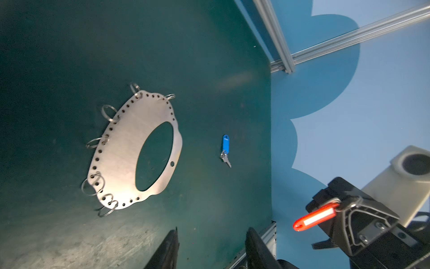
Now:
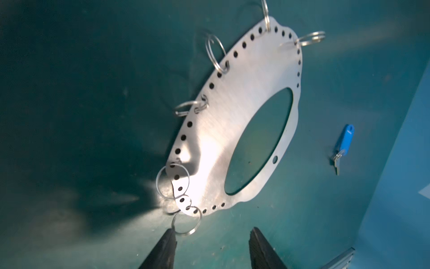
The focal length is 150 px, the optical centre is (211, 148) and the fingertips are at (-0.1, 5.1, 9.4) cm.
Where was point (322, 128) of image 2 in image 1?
[204, 139]
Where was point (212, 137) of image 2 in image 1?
[118, 156]
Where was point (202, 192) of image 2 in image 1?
[119, 192]
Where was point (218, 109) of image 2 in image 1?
[119, 140]
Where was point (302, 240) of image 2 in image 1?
[220, 218]
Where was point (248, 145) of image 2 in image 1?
[148, 157]
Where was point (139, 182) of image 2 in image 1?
[69, 191]
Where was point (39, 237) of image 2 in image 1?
out of view
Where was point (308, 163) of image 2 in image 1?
[201, 162]
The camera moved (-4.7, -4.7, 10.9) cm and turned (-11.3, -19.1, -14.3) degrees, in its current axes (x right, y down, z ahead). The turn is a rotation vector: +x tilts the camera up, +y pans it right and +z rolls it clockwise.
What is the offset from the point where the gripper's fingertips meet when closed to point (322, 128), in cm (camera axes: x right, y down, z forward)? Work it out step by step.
Same point in image 1: (204, 139)
Lens distortion: small
Corrected for the turn = (204, 139) rotated by (11.3, 19.1, 14.3) degrees = (262, 113)
Disparity in x = 262 - 322 = -60 px
Pixels from centre = 262 - 211 = 51 px
Depth = (focal length · move right - pixels from centre · move ahead) / disparity = (150 · (-4.7) - 51 · 10.9) / (-60) = (-705 - 555.9) / (-60) = -1260.9 / (-60) = 21.0 cm
Right of the camera = (x - centre x) · depth / focal length = (322 - 211) · 21.0 / 150 = 15.5 cm
Down from the camera = (y - centre y) · depth / focal length = (128 - 148) · 21.0 / 150 = -2.8 cm
From the fingertips = (right, down, depth) - fingertips = (15.5, -2.8, 21.0) - (-0.1, 5.1, 9.4) = (15.6, -7.9, 11.6) cm
Is that point where the fingertips would close? no
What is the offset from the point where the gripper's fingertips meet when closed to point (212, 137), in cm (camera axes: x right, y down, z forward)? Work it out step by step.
Same point in image 1: (118, 156)
Lens distortion: small
Corrected for the turn = (118, 156) rotated by (11.3, 19.1, 14.3) degrees = (180, 112)
Disparity in x = 180 - 212 = -32 px
Pixels from centre = 180 - 211 = -31 px
Depth = (focal length · move right - pixels from centre · move ahead) / disparity = (150 · (-4.7) - (-31) · 10.9) / (-32) = (-705 - (-337.9)) / (-32) = -367.1 / (-32) = 11.5 cm
Right of the camera = (x - centre x) · depth / focal length = (212 - 211) · 11.5 / 150 = 0.1 cm
Down from the camera = (y - centre y) · depth / focal length = (137 - 148) · 11.5 / 150 = -0.8 cm
From the fingertips = (right, down, depth) - fingertips = (0.1, -0.8, 11.5) - (-0.1, 5.1, 9.4) = (0.2, -5.9, 2.1) cm
Is that point where the fingertips would close? no
